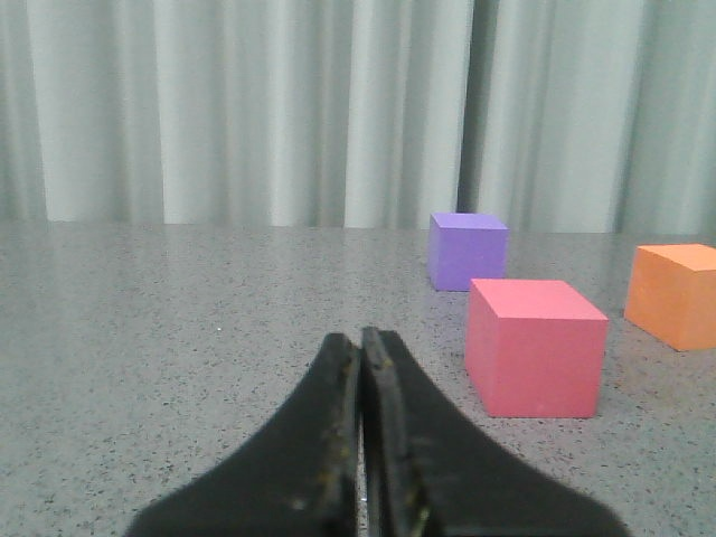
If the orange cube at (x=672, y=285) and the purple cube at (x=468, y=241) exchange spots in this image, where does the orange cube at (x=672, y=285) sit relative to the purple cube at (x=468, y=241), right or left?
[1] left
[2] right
1
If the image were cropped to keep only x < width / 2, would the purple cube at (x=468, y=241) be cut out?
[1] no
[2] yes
2
